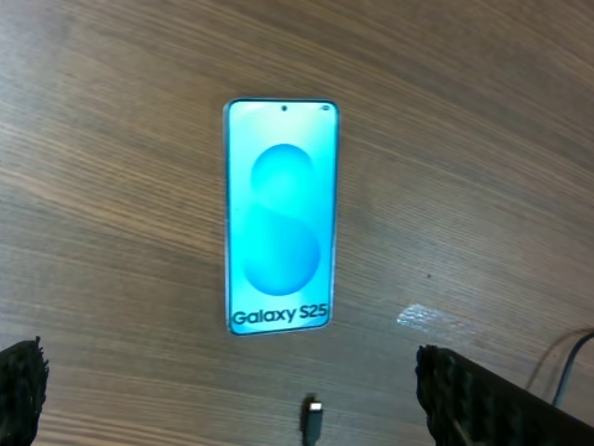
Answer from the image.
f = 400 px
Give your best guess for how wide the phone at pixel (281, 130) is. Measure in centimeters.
Somewhere near 7 cm.
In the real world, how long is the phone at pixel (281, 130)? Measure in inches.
That's around 6 in.
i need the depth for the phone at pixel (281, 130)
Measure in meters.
Around 0.24 m.
